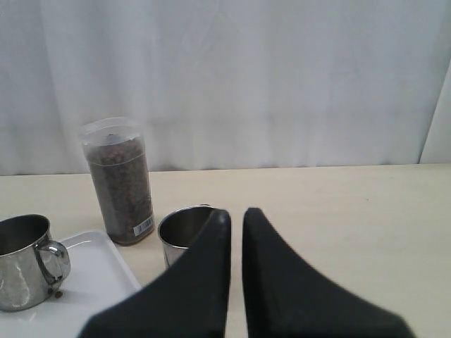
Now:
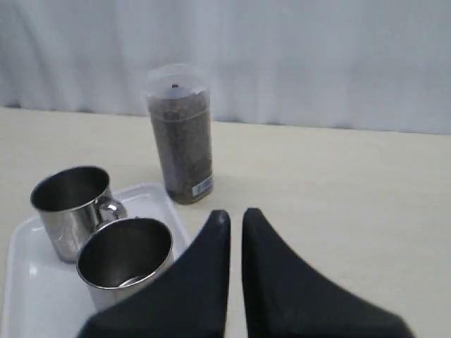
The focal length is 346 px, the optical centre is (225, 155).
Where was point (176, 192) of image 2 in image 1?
[117, 234]
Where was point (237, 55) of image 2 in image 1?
[169, 110]
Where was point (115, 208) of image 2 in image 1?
[56, 249]
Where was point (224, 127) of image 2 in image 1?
[161, 175]
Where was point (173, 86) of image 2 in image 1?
[109, 135]
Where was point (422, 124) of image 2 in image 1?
[331, 157]
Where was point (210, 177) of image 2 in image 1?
[150, 217]
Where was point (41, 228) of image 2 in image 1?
out of view
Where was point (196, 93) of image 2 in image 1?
[131, 139]
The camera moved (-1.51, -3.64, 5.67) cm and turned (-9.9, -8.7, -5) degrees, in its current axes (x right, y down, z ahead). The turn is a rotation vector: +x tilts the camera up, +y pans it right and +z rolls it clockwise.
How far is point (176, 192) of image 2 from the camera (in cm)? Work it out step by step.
In image 1: (117, 234)
Lens distortion: small
Without the rotation = (117, 234) rotated by (9.9, 8.7, 5) degrees = (171, 164)
Parallax in y = 164 - 192 = -28 px
Pixels from centre = 164 - 155 = 9 px
Depth = (focal length × move down - pixels from centre × move ahead) / parallax = (346 × (-3.64) - 9 × 5.67) / (-28) = (-1259.44 - 51.03) / (-28) = -1310.47 / (-28) = 46.8 cm
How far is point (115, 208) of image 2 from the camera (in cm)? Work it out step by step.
In image 1: (56, 249)
Lens distortion: small
Without the rotation = (56, 249) rotated by (9.9, 8.7, 5) degrees = (116, 172)
Parallax in y = 172 - 208 = -36 px
Pixels from centre = 172 - 155 = 17 px
Depth = (focal length × move down - pixels from centre × move ahead) / parallax = (346 × (-3.64) - 17 × 5.67) / (-36) = (-1259.44 - 96.39) / (-36) = -1355.83 / (-36) = 37.7 cm
